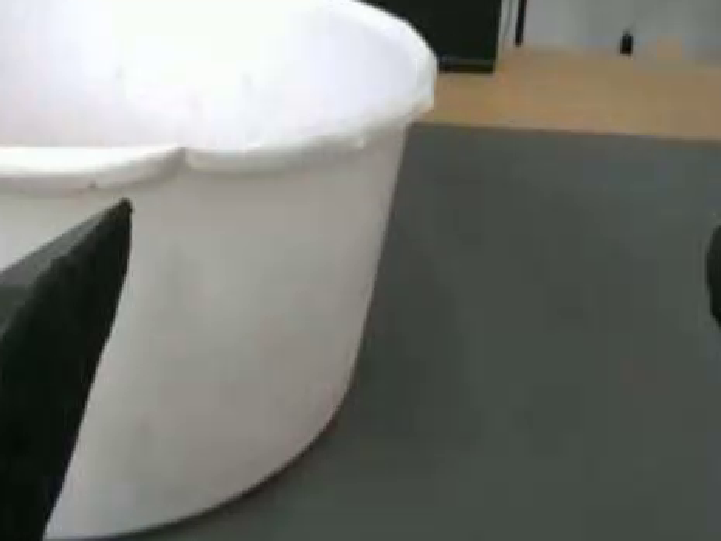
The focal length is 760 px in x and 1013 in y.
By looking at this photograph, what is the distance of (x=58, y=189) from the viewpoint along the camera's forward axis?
0.527 feet

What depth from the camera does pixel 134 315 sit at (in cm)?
18.2

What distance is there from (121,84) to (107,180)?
0.198m

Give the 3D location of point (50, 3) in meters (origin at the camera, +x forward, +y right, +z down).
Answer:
(0.334, -0.139, -0.090)

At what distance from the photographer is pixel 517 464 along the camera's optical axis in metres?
0.257

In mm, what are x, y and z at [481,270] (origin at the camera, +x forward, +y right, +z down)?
(368, 59, 0)

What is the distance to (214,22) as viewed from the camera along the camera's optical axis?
0.346m

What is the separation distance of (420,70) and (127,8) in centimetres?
16.8

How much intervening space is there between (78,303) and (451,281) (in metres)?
0.260

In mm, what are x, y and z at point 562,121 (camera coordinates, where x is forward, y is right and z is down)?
(588, 158, -88)

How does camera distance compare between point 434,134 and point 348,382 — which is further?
point 434,134

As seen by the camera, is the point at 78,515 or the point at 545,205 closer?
the point at 78,515

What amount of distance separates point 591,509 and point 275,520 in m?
0.101

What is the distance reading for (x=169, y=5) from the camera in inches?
13.71

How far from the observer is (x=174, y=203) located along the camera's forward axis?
0.564 ft

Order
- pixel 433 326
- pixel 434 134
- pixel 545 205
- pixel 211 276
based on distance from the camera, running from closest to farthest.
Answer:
1. pixel 211 276
2. pixel 433 326
3. pixel 545 205
4. pixel 434 134

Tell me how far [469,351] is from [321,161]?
0.137m

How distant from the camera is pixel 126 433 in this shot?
0.199 metres

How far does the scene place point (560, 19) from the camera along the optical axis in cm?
305.1

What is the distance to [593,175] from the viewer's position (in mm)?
487

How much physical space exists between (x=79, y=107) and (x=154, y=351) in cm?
17.9

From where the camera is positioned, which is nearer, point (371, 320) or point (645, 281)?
point (371, 320)

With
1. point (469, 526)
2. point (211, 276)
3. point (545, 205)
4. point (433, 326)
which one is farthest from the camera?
point (545, 205)
